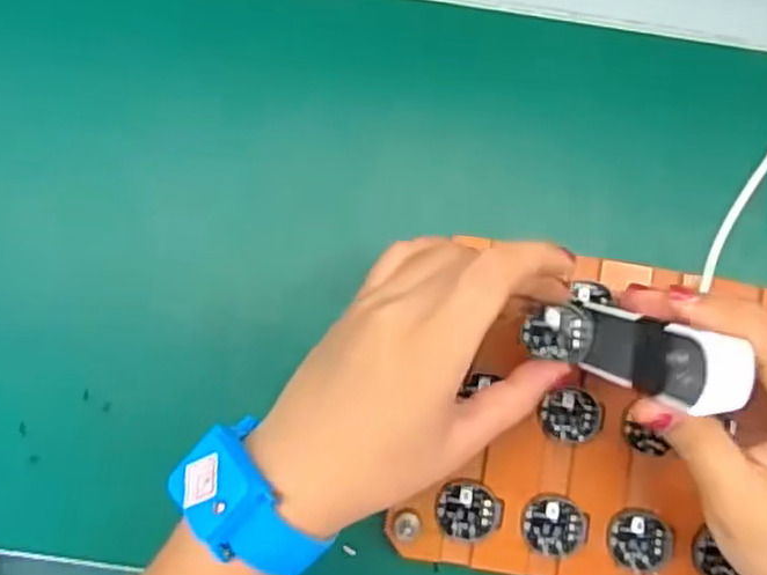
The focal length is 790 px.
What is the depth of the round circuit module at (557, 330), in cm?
32.6
